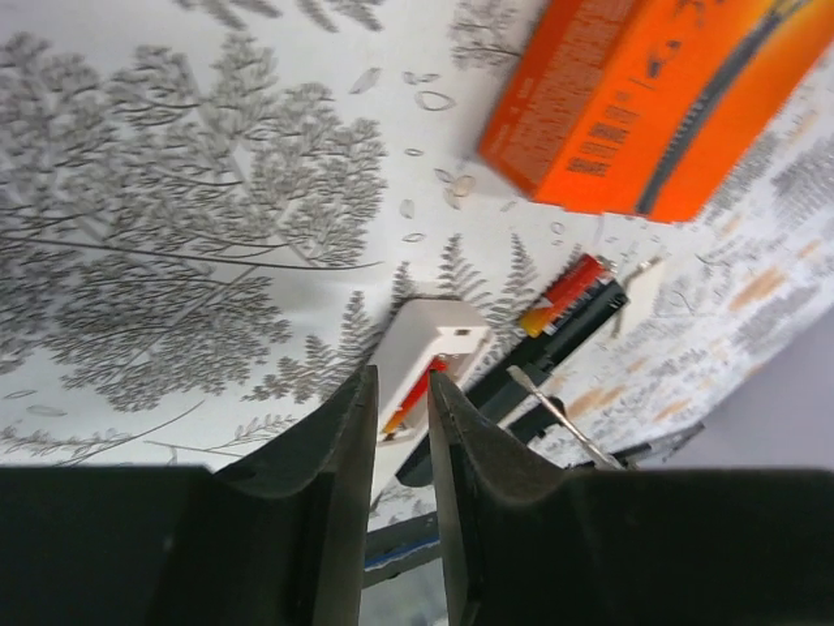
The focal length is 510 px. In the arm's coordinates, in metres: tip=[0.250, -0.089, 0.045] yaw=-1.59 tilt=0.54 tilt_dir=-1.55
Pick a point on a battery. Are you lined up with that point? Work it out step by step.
Battery: at (415, 390)
Spot straight below the gripper: (352, 308)
Error right in the image ≈ 0.013 m
Error up in the image ≈ -0.033 m
Image right, in the arm's axes = (cos(yaw), sin(yaw)) = (cos(-1.59), sin(-1.59)) = (-0.019, -1.000)
Image up, in the arm's axes = (-sin(yaw), cos(yaw)) = (1.000, -0.019)
Move = error right · image right + error up · image up = 0.013 · (-0.019, -1.000) + (-0.033) · (1.000, -0.019) = (-0.033, -0.012) m
Target = tip + move = (0.250, -0.089) + (-0.033, -0.012) = (0.217, -0.101) m
Length of the move = √((-0.033)² + (-0.012)²) = 0.035 m
Lined up (within 0.02 m)? 0.035 ≥ 0.02, so no
